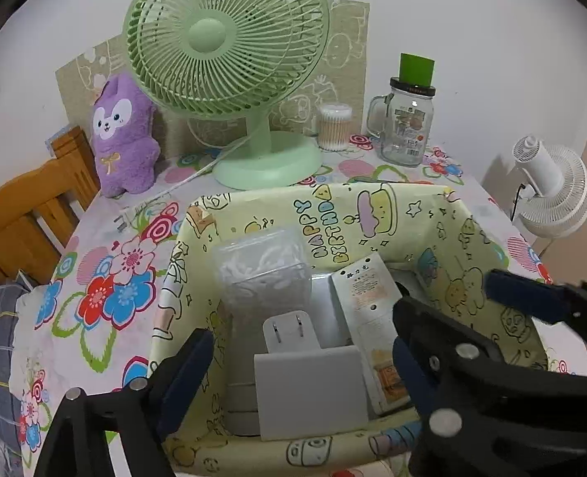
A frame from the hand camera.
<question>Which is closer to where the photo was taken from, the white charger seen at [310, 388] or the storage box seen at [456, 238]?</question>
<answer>The white charger</answer>
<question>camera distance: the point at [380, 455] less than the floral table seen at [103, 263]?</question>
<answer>Yes</answer>
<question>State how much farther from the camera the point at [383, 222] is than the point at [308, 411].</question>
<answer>Approximately 101 mm</answer>
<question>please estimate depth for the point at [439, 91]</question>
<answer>Approximately 422 mm</answer>
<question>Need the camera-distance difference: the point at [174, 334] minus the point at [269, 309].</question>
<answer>Approximately -63 mm</answer>
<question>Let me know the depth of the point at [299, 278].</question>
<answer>Approximately 164 mm</answer>
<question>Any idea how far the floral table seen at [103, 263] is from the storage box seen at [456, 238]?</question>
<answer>Approximately 381 mm</answer>
